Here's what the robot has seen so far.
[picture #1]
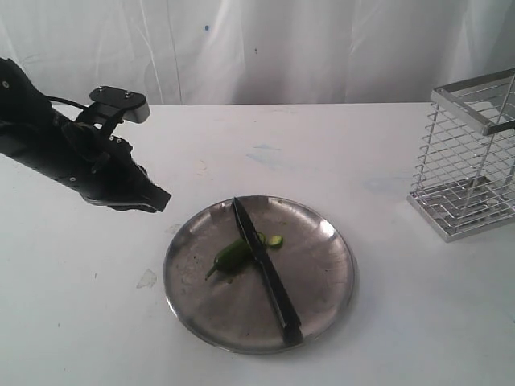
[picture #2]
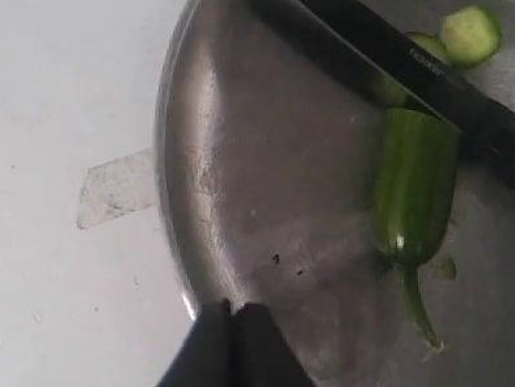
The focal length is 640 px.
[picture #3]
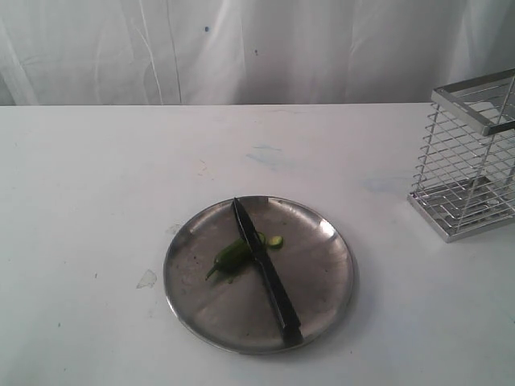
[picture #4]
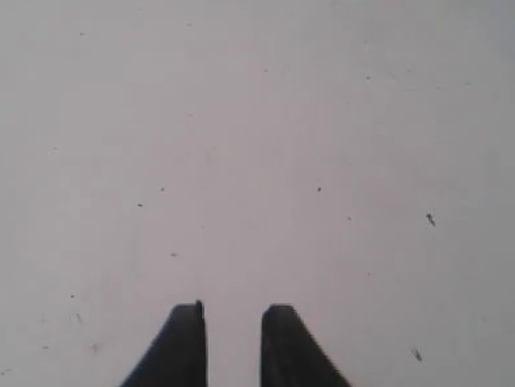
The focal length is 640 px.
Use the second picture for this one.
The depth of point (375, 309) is twenty-four centimetres.
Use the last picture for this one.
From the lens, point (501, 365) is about twenty-five centimetres away.
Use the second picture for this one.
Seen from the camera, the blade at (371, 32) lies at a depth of twenty-five centimetres.
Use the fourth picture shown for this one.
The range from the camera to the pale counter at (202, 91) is thirty-eight centimetres.
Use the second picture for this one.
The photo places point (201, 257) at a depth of twenty-three centimetres.
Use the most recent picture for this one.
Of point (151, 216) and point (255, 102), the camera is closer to point (151, 216).
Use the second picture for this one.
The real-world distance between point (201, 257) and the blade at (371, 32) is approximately eleven centimetres.
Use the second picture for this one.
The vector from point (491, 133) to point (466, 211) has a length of three centimetres.
